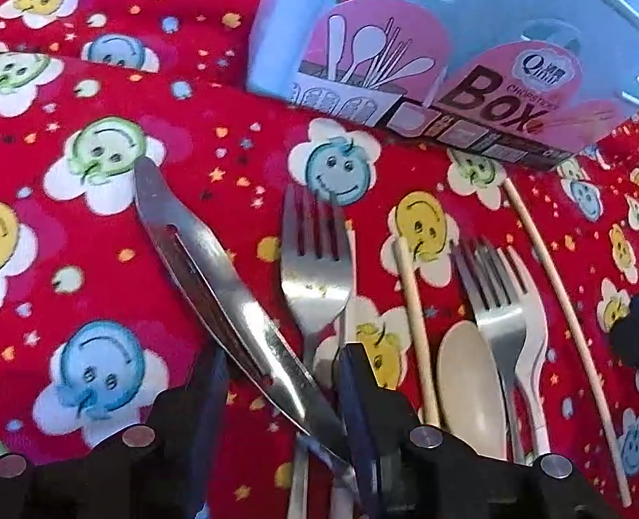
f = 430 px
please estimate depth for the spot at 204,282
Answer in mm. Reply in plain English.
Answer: From the viewpoint of this photo, the spot at 204,282 is 124 mm away.
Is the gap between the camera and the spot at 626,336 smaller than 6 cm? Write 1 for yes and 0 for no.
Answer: 0
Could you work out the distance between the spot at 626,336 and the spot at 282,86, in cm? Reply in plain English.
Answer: The segment joining the spot at 626,336 and the spot at 282,86 has a length of 17.6 cm.
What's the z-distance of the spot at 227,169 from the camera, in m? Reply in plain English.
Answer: The estimated depth of the spot at 227,169 from the camera is 0.146 m.
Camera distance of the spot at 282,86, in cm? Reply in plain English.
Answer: Looking through the camera, the spot at 282,86 is about 16.1 cm away.
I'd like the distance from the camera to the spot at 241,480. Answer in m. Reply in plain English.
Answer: The range from the camera to the spot at 241,480 is 0.116 m.
